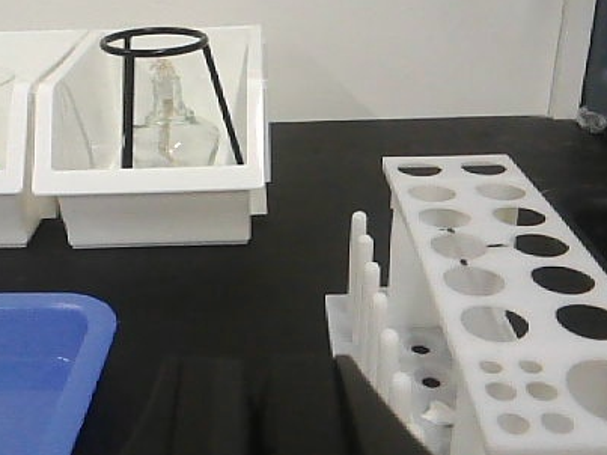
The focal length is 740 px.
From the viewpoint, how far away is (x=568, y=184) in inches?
24.73

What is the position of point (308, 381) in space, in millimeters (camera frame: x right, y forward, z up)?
(1, 104, -21)

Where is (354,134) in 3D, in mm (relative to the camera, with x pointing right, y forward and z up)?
(51, 740, 91)

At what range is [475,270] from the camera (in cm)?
31.1

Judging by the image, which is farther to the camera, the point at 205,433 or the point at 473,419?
the point at 473,419

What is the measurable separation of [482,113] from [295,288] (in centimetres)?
39.3

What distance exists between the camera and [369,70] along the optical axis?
761 mm

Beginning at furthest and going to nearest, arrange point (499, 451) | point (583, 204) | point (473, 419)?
point (583, 204)
point (473, 419)
point (499, 451)

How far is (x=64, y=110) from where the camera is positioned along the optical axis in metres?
0.53

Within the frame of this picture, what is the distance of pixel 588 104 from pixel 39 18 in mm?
545

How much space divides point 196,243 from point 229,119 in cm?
12.2

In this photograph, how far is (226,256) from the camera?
0.52 m

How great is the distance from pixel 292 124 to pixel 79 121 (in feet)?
0.89

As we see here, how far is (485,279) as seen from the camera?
1.004ft

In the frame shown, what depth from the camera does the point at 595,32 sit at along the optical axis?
73.6 centimetres

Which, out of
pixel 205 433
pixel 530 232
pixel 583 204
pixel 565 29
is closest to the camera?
pixel 205 433

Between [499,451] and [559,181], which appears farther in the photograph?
[559,181]

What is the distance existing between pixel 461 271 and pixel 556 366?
0.07m

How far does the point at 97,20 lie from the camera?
0.73 meters

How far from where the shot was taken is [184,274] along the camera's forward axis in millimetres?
496

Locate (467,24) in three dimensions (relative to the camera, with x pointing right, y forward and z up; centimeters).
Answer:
(16.1, 74.6, 20.0)

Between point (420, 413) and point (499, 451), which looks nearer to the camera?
point (499, 451)

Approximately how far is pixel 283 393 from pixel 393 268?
12.50 inches
